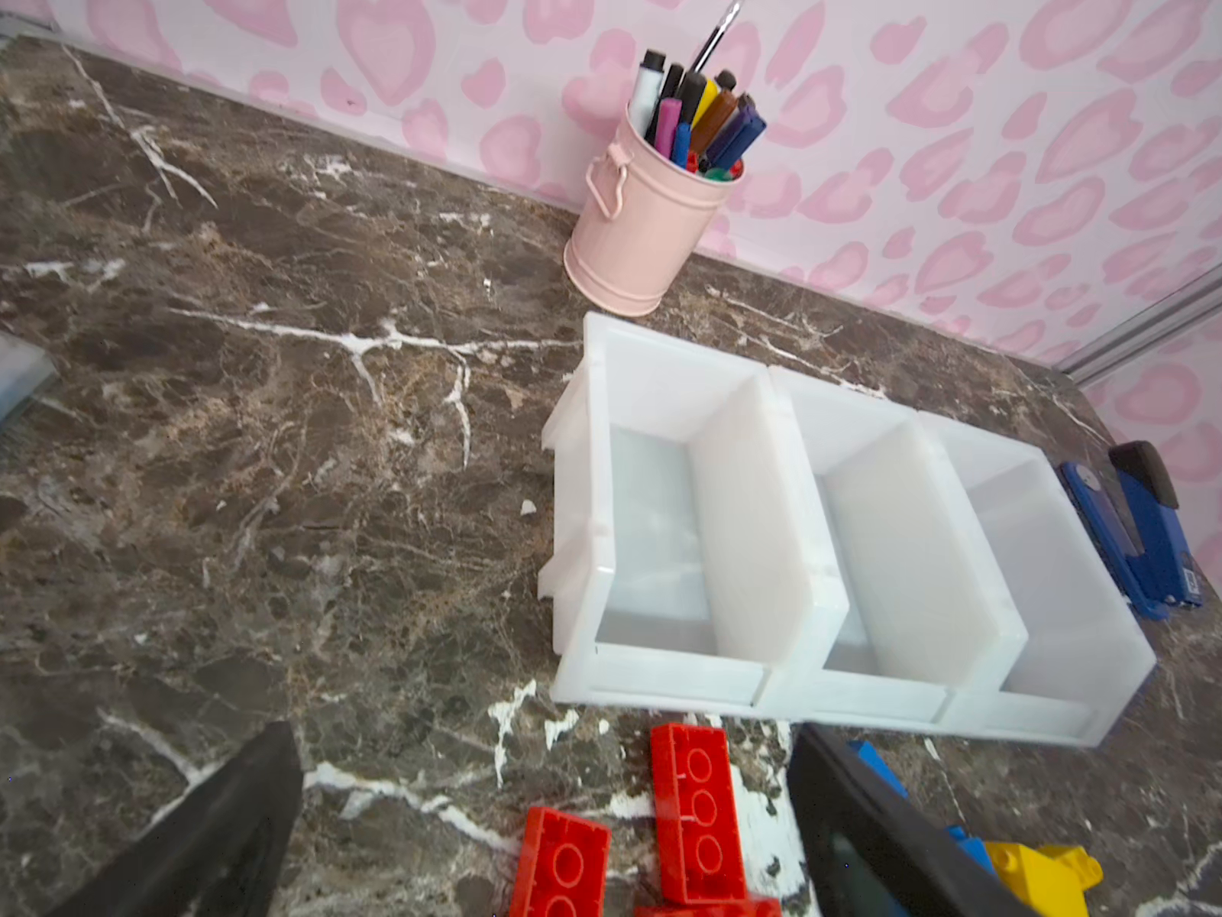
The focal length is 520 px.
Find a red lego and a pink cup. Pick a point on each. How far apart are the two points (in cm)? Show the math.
Red lego: at (566, 845), depth ≈ 21.1 cm
Pink cup: at (652, 205), depth ≈ 34.8 cm
Difference across the image ≈ 31.4 cm
Depth difference = 34.8 - 21.1 = 13.7 cm
Straight-line distance = √(difference across the image² + depth difference²) = √(31.4² + 13.7²) = 34.3 cm
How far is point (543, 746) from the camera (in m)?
0.25
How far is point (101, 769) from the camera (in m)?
0.19
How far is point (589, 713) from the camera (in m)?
0.26
